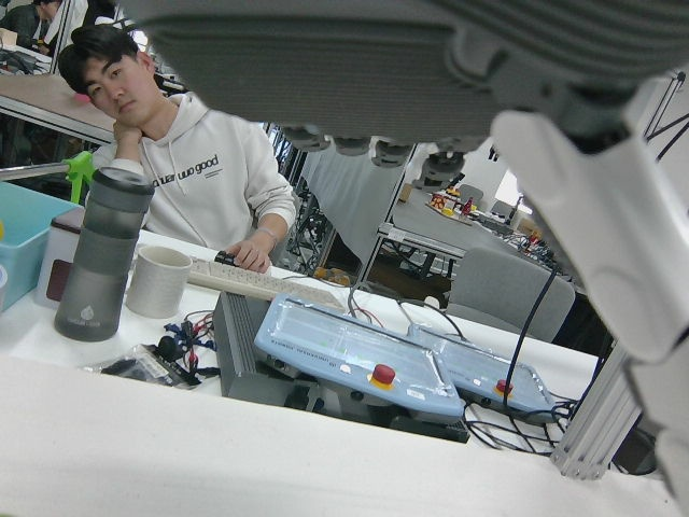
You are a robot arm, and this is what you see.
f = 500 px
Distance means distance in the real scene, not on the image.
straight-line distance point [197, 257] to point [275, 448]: 66.2cm
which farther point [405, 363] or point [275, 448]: point [405, 363]
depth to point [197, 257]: 107.1cm
